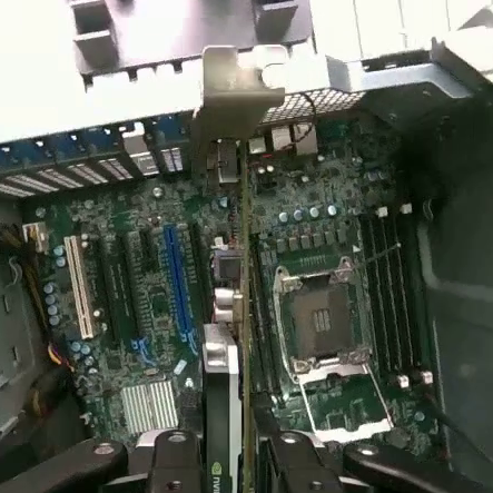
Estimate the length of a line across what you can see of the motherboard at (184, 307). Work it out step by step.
Real size ≈ 32.0 cm
Endpoints: (48, 321), (420, 284)
Size in pixels = √((420 − 48)² + (321 − 284)²) = 374 px
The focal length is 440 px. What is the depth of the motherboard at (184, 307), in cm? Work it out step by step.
Distance = focal length × real size / size in pixels = 440 × 32.0 / 374 = 37.6 cm
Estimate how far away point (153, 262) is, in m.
0.37
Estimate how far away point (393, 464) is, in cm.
9.4
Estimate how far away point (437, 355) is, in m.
0.37
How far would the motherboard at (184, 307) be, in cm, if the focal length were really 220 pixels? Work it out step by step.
Distance = focal length × real size / size in pixels = 220 × 32.0 / 374 = 18.8 cm
